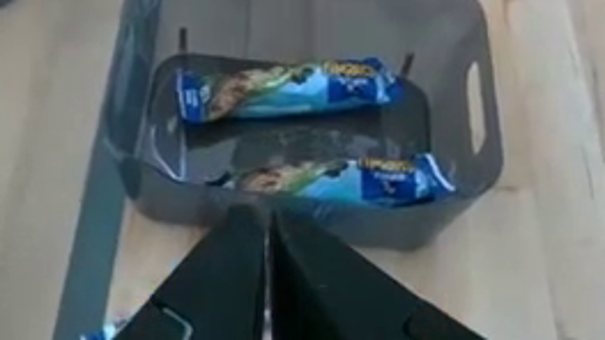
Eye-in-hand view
Q1. From where the camera is, is pixel [440, 207] the more distant one compared to pixel [192, 134]? True or false?
A1. False.

Q2. dist pixel [360, 191] to pixel [173, 138]? A rough figure will do. Use a full sentence.
A2. Between pixel [360, 191] and pixel [173, 138], the distance is 11 cm.

Q3. Estimate how far pixel [106, 235] lies from pixel [465, 164] in the physical scene. A rough figure will do. Use a full sentence.
A3. Measured point to point, pixel [465, 164] and pixel [106, 235] are 20 cm apart.

Q4. Please report the distance between the lens and pixel [8, 242]. A rough figure will do. Use a full sentence.
A4. Relative to the camera, pixel [8, 242] sits at a depth of 40 cm.

Q5. Determine the distance from pixel [8, 242] to pixel [192, 134]. A rough figure will do. Use a full sentence.
A5. The estimated distance from pixel [192, 134] to pixel [8, 242] is 12 cm.

Q6. Find the distance between pixel [360, 191] and the camera. A rough figure will do. Use a full sentence.
A6. The photo places pixel [360, 191] at a depth of 42 cm.

Q7. Is pixel [106, 235] less than 29 cm out from the lens? True or false?
A7. False.

Q8. Distance of pixel [173, 138] from the lens? A rough figure will do. Use a full sentence.
A8. The distance between the lens and pixel [173, 138] is 44 cm.

